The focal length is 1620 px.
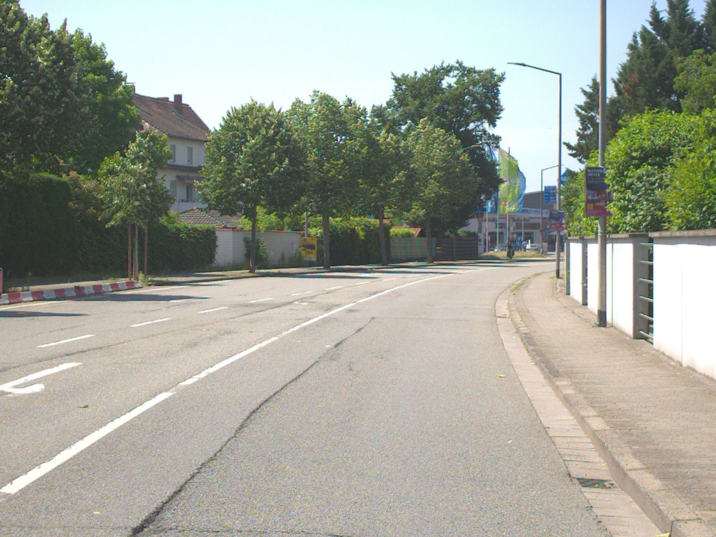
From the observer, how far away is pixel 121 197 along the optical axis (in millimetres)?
56597

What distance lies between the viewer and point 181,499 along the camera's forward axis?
971 cm

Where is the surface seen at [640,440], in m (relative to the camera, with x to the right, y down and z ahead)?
(2.14, 1.30, 12.26)

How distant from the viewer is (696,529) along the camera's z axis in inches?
343

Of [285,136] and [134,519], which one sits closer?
[134,519]

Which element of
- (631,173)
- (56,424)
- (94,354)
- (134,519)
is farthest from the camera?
(631,173)

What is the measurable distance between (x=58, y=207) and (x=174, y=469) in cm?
4732

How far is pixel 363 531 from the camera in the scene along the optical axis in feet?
28.7

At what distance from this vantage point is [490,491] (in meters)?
10.4

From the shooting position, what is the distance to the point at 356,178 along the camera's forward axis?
255 feet

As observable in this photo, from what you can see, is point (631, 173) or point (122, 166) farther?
point (122, 166)

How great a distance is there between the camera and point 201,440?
40.7 ft

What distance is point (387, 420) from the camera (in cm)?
1412

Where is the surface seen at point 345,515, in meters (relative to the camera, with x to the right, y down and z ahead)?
(-0.07, 1.41, 9.29)

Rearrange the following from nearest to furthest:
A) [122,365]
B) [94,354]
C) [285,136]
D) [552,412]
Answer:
[552,412]
[122,365]
[94,354]
[285,136]

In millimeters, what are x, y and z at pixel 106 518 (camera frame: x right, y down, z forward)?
(-1395, 1378, 8987)

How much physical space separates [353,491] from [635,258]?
16.3 metres

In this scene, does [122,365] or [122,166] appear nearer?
[122,365]

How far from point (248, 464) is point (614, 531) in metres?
3.04

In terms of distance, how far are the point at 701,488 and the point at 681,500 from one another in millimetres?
408

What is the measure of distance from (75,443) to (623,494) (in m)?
4.08

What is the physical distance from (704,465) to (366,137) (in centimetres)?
6742

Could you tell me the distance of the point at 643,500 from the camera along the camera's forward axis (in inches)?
407
